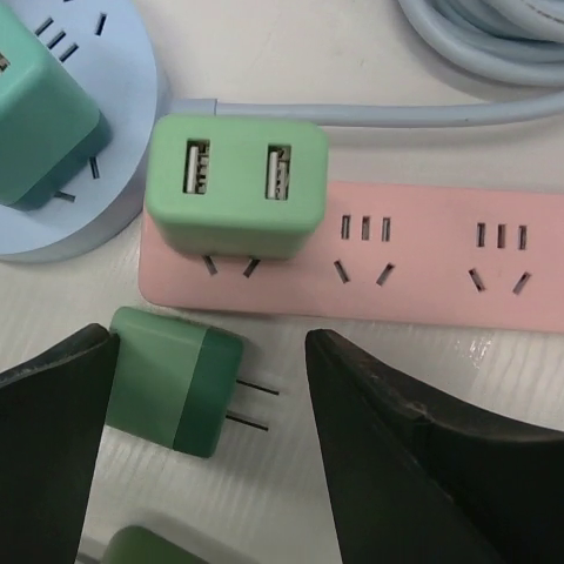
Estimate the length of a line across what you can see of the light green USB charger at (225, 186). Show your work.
Physical span: about 4.0 cm
Edges: (146, 182), (326, 193)
Span in pixels = sqrt((326 - 146)^2 + (193 - 182)^2) = 180 px
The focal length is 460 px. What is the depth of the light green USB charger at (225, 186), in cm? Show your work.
Depth = focal length * physical span / span in pixels = 460 * 4.0 / 180 = 10.2 cm
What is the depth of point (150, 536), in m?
0.171
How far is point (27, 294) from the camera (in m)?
0.179
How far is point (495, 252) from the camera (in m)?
0.143
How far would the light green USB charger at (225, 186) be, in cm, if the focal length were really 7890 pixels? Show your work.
Depth = focal length * physical span / span in pixels = 7890 * 4.0 / 180 = 175.3 cm
